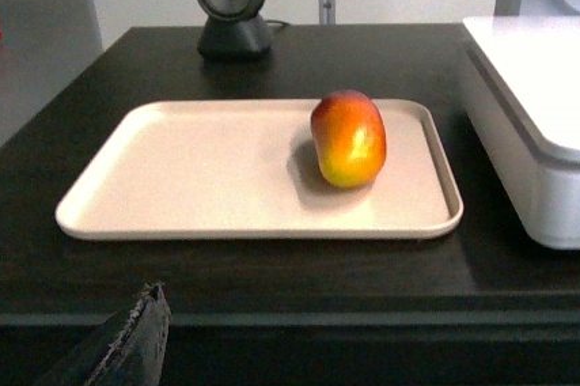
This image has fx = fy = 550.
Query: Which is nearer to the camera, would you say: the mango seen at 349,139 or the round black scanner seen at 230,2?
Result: The mango, I think.
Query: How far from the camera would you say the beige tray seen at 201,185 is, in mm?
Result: 453 millimetres.
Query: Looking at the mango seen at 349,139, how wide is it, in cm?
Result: Close to 5.6 centimetres.
